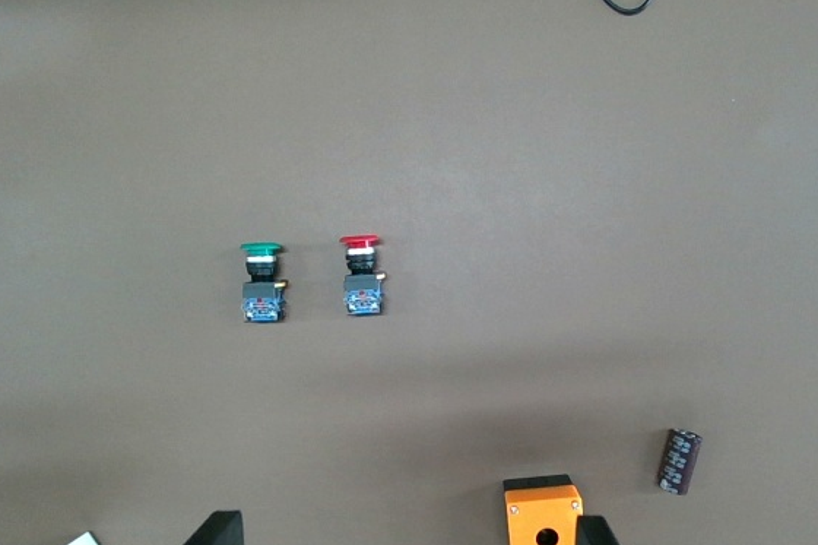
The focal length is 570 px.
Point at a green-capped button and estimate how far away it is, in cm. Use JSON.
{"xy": [259, 276], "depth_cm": 56.3}
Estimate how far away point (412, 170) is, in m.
0.572
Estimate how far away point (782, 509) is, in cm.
60.1
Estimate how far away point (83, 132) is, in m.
0.574
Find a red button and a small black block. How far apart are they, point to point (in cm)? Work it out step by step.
Red button: pixel (364, 276), depth ≈ 55.6 cm
Small black block: pixel (679, 460), depth ≈ 57.7 cm
Gap in the image plane ≈ 37.0 cm
Depth gap = 57.7 − 55.6 = 2.1 cm
Distance = √(gap in the image plane² + depth gap²) = √(37.0² + 2.1²) = 37.1 cm
